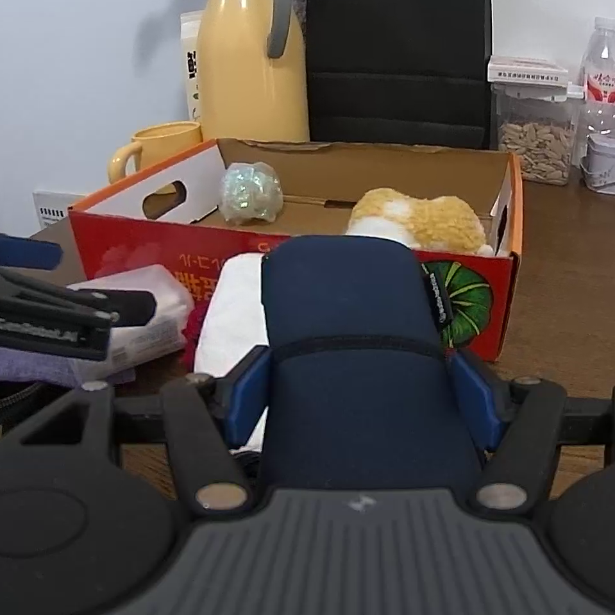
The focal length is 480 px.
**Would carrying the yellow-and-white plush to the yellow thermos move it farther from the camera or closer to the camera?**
farther

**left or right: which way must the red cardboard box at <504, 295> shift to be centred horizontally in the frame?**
left

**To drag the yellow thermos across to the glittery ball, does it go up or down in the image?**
down

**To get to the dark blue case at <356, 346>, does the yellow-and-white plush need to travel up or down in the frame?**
down

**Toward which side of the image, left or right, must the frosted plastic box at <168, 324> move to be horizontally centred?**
right

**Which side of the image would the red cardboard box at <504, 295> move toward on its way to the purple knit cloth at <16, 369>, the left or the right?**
left

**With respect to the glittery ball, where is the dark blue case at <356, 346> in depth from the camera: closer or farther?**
closer

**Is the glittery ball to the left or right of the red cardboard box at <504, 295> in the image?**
left

